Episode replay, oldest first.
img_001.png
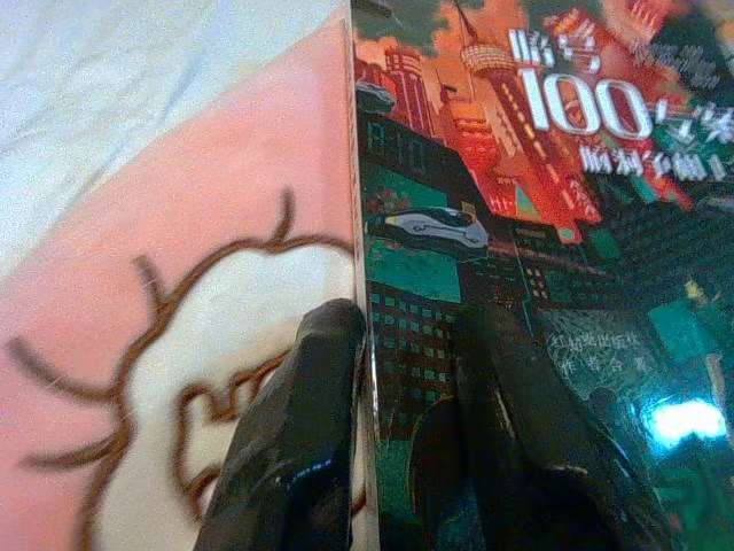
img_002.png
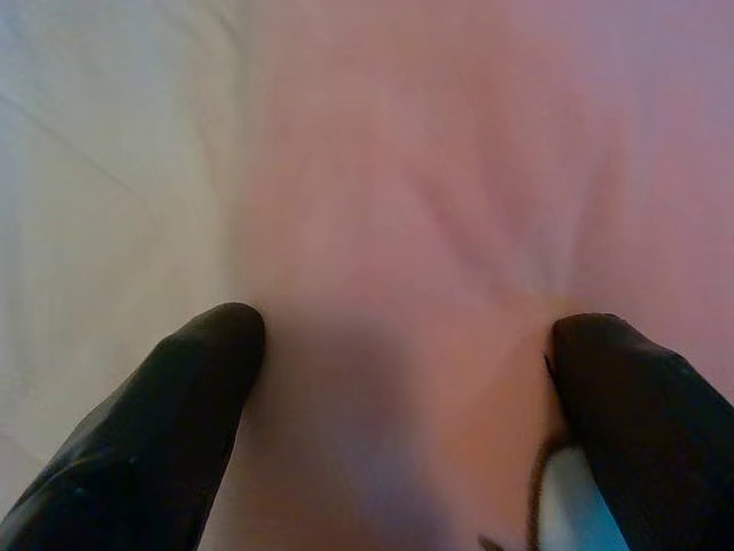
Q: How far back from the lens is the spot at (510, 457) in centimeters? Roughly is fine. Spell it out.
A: Nine centimetres.
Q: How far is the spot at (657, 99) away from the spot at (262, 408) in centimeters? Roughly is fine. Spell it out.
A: Ten centimetres.
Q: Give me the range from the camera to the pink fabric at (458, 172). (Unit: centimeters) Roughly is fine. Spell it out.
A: Ten centimetres.
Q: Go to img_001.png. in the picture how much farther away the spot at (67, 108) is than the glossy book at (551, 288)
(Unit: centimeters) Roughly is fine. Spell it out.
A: Seventeen centimetres.
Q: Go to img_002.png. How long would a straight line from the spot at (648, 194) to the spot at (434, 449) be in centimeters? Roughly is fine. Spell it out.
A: Seven centimetres.
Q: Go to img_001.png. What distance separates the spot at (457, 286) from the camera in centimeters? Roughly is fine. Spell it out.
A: Eleven centimetres.
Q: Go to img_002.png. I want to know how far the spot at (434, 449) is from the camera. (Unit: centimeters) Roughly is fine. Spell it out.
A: Nine centimetres.
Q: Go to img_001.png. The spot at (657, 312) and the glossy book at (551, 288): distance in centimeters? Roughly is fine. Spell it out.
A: Three centimetres.
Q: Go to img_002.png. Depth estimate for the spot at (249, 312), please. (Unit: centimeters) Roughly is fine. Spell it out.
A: Ten centimetres.
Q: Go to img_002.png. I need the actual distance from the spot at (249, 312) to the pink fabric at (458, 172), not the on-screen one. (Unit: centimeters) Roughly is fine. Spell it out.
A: Five centimetres.
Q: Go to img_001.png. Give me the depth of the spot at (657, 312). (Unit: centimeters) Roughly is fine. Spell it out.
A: Twelve centimetres.
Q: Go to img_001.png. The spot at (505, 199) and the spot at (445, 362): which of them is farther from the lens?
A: The spot at (505, 199).
